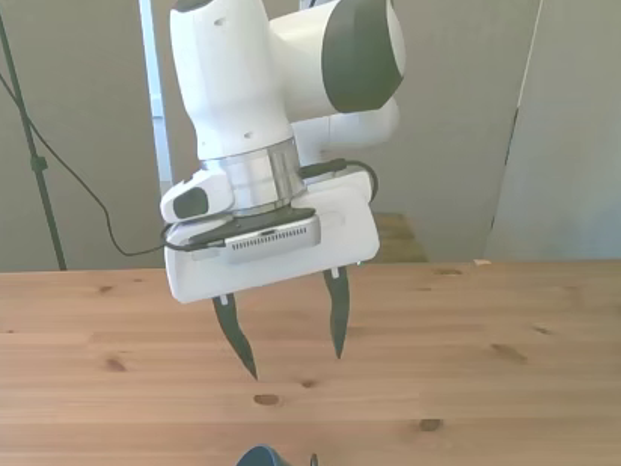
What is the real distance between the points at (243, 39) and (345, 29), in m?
0.092
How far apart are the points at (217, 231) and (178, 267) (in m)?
0.050
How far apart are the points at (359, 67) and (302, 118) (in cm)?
8.1
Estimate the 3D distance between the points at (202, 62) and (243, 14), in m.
0.047
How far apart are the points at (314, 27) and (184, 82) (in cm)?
12.4
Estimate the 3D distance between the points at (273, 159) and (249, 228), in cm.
7.1
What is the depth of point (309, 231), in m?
0.536
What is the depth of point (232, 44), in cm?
45.6
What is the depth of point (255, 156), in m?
0.485
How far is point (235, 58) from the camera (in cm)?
45.9
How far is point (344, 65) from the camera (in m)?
0.495
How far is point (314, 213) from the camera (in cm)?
53.2
